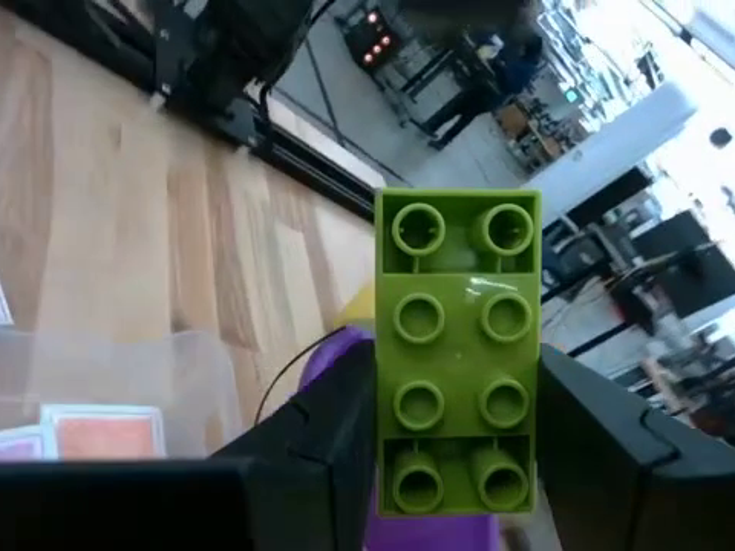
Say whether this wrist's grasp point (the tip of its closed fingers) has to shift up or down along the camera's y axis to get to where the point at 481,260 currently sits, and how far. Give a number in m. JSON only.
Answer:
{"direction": "up", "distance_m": 0.022}

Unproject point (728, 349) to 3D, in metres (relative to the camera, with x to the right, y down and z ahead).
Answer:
(2.512, 0.517, 3.253)

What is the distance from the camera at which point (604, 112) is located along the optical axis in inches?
191.35

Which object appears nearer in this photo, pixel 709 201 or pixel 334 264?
pixel 334 264

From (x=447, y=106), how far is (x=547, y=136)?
112.5 centimetres

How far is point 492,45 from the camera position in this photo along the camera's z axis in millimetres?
4528

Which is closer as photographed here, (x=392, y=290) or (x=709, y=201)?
(x=392, y=290)

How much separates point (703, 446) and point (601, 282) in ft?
12.607

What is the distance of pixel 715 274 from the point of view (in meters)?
2.820

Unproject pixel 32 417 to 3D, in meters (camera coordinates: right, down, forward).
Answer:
(-0.182, 0.077, 0.286)

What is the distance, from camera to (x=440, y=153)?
5191 millimetres

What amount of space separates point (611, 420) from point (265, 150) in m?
0.621

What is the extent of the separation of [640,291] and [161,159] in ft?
10.507

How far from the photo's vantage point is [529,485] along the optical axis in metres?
0.093

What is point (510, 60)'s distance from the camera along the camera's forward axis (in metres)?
4.525

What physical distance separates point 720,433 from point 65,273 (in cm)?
318.4

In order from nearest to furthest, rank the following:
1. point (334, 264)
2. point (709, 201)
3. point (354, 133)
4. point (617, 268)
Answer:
point (334, 264), point (617, 268), point (354, 133), point (709, 201)

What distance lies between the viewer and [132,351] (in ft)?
1.164

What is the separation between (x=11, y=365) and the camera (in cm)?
29.4

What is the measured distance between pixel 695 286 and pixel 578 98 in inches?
111.48

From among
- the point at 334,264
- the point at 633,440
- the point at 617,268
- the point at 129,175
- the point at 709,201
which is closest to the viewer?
the point at 633,440

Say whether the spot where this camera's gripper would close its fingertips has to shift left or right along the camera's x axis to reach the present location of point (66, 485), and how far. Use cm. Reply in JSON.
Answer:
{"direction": "left", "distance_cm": 4.1}

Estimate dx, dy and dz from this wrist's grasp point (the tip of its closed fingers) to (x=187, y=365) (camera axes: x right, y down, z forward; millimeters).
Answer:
(-153, 48, 275)

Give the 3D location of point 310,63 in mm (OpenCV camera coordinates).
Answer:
(-444, -1676, 3978)

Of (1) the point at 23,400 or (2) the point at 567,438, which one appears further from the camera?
(1) the point at 23,400

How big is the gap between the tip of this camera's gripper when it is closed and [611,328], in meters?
3.671

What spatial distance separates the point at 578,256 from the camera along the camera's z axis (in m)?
3.762
